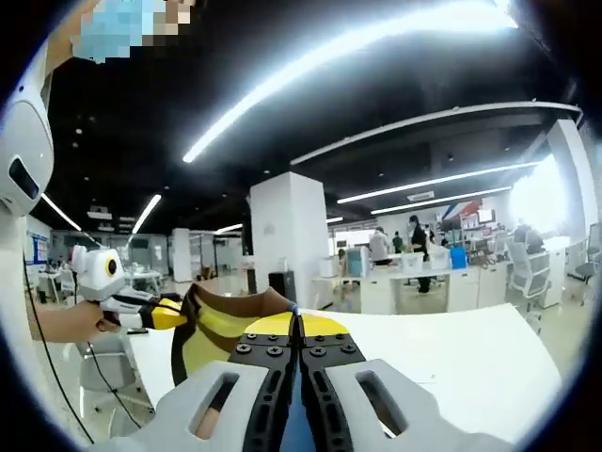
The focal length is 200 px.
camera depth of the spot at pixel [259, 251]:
3.6m
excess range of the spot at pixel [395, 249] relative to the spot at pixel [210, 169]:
2.0m
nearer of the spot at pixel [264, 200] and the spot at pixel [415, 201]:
the spot at pixel [264, 200]
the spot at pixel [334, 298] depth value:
3.7m
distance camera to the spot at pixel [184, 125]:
2.1m
